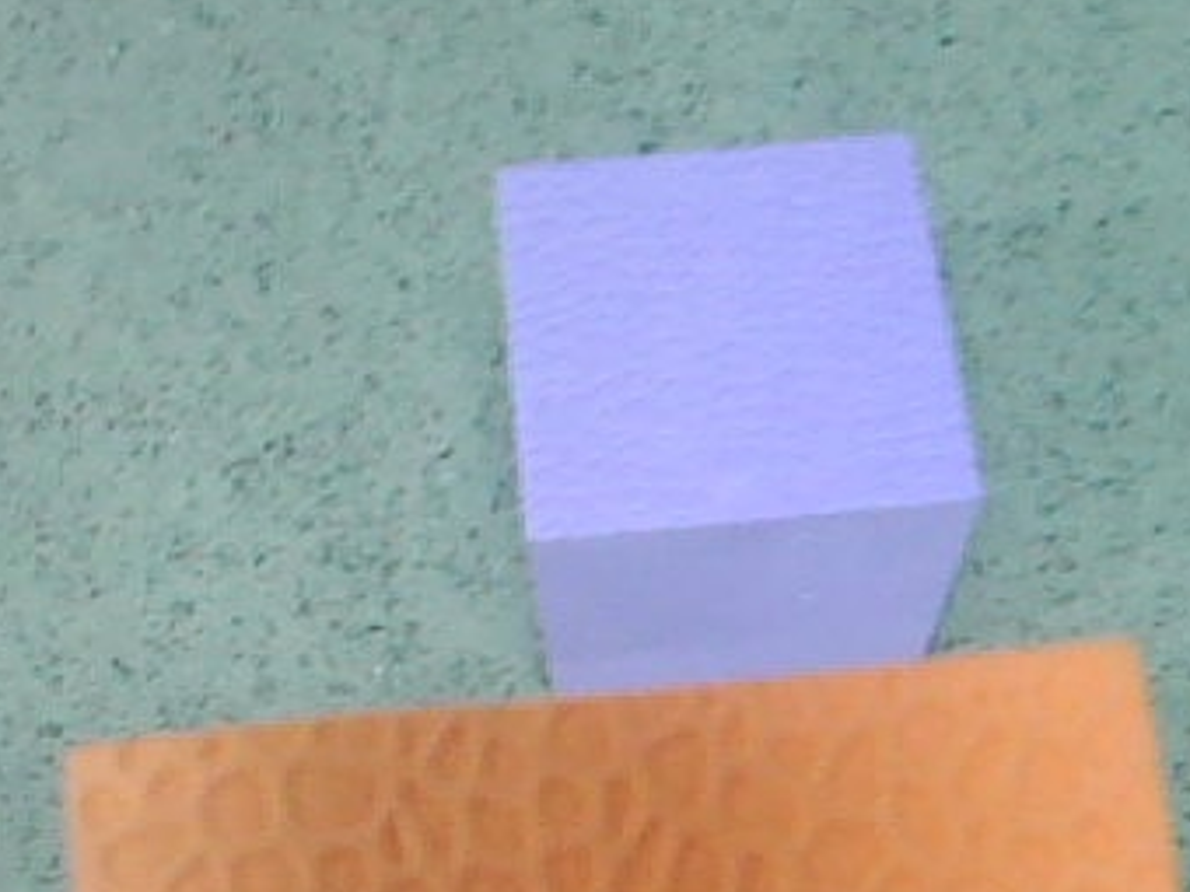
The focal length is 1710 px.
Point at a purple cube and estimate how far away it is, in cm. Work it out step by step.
Location: (747, 459)
Edge pixels: (520, 431), (959, 392)
Size in the image = √((959 − 520)² + (431 − 392)²) = 441 px
Physical size ≈ 5.9 cm
Depth = focal length × physical size / size in the image = 1710 × 5.9 / 441 = 22.9 cm
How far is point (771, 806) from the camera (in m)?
0.09
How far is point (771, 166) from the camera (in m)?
0.24
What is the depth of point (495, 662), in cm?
28.1
